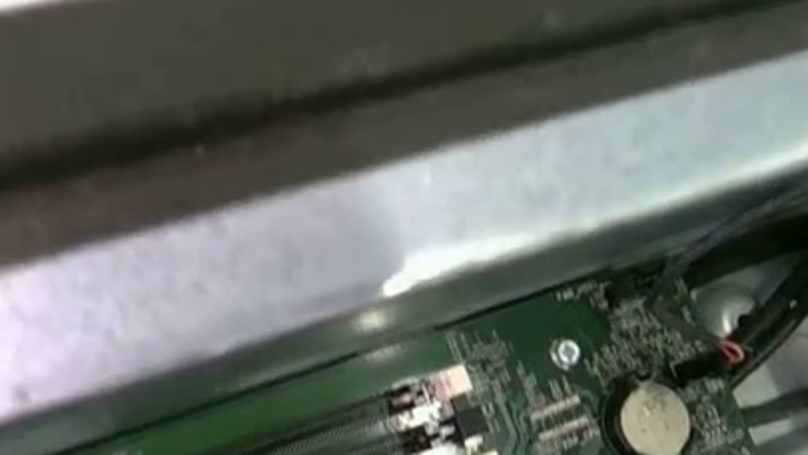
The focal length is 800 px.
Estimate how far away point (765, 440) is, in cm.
23.2
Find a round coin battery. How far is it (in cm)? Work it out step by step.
Location: (651, 420)
Edges: (607, 421), (691, 421)
Apparent size = 691 - 607 = 84 px
Real size ≈ 2.2 cm
Depth = focal length · real size / apparent size = 800 · 2.2 / 84 = 21.0 cm
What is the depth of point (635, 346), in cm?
21.1
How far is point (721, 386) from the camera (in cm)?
21.4
